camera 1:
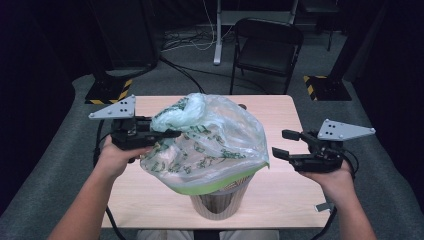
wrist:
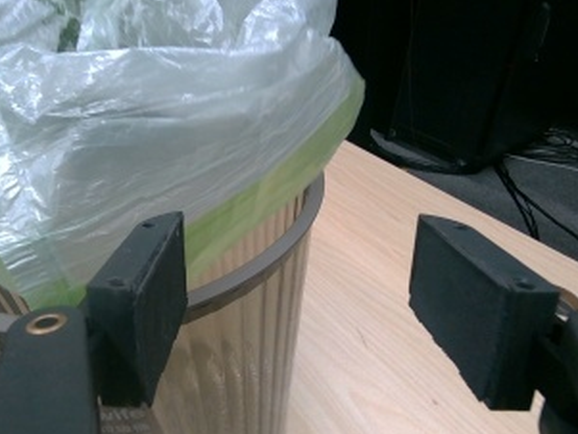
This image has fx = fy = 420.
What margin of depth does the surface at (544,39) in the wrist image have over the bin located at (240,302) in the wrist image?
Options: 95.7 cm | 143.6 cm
143.6 cm
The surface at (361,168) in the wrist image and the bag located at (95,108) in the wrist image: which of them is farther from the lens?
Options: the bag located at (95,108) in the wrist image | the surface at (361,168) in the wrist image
the surface at (361,168) in the wrist image
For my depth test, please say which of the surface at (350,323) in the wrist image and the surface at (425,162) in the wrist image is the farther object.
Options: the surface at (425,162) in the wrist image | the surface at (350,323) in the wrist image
the surface at (425,162) in the wrist image
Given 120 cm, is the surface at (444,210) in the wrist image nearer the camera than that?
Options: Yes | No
Yes
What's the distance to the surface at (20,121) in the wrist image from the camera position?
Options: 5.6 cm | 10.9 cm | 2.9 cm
10.9 cm
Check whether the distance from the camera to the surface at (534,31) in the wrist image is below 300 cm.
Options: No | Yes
Yes
